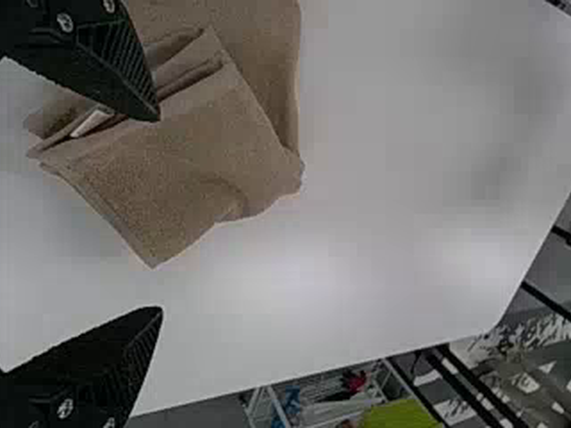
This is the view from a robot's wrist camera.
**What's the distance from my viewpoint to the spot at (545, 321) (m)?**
3.197 m

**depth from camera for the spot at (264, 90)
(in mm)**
355 mm

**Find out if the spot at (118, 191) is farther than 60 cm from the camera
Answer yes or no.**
no

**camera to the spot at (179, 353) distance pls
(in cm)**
48.1 cm

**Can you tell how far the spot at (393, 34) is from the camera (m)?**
0.401 m

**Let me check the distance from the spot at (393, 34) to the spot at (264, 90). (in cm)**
16.0 cm

